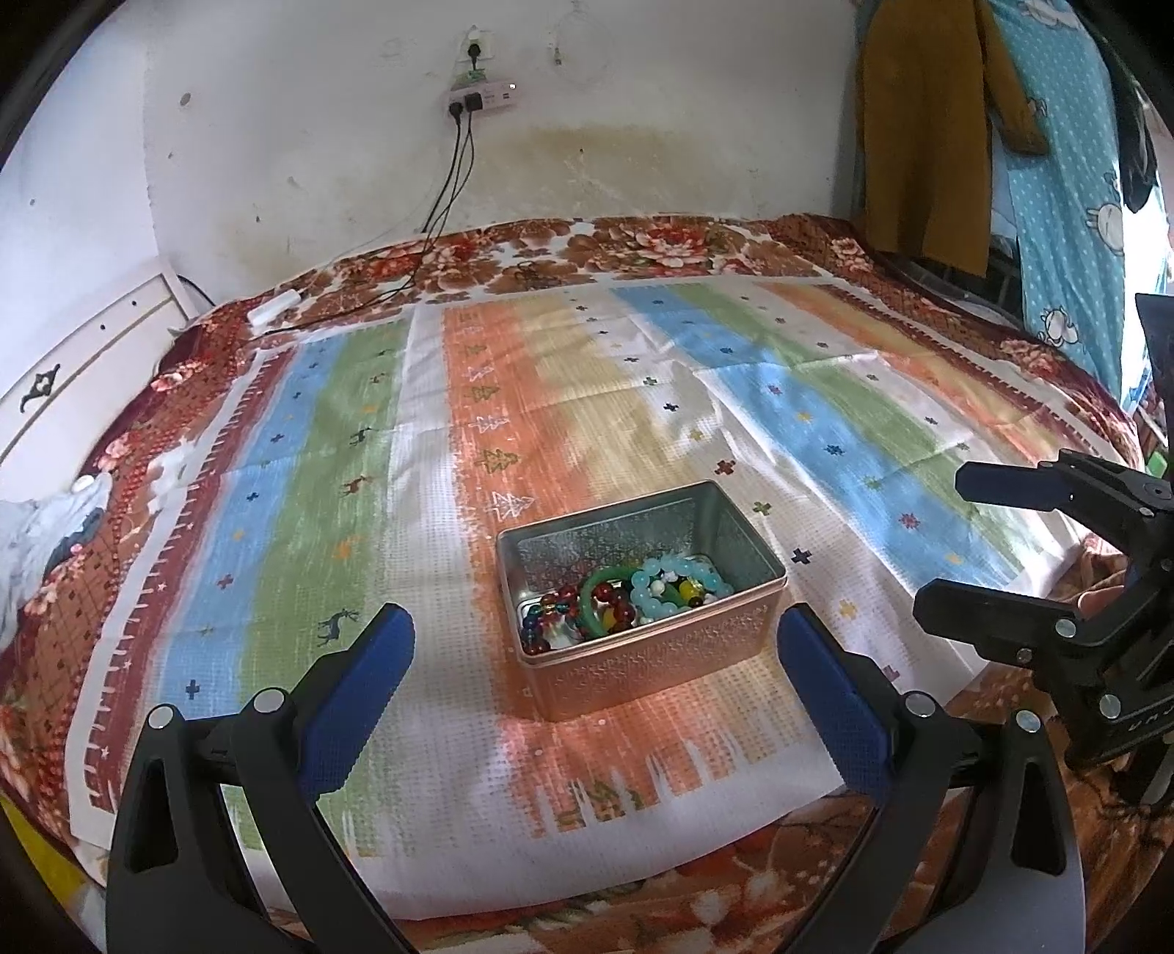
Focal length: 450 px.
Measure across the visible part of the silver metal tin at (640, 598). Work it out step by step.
Real size ~ 11.2 cm
Edge pixels: (617, 503), (663, 690)
Size in the image = sqrt((663 - 617)**2 + (690 - 503)**2) = 193 px
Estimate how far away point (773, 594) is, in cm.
21.0
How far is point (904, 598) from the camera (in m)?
0.258
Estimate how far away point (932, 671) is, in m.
0.212
